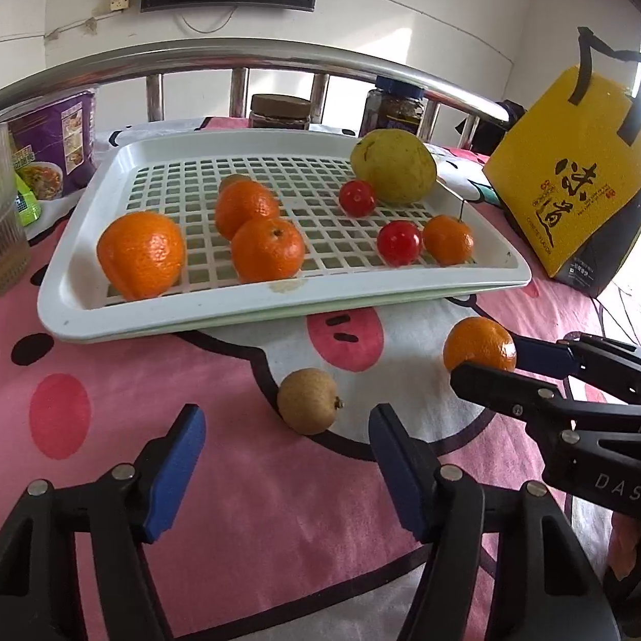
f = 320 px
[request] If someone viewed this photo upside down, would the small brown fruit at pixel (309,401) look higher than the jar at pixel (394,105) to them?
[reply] yes
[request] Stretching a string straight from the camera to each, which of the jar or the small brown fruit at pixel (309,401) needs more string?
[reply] the jar
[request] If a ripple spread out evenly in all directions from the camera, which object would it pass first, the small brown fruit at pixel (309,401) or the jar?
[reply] the small brown fruit
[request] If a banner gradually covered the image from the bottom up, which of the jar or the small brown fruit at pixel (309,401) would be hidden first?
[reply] the small brown fruit
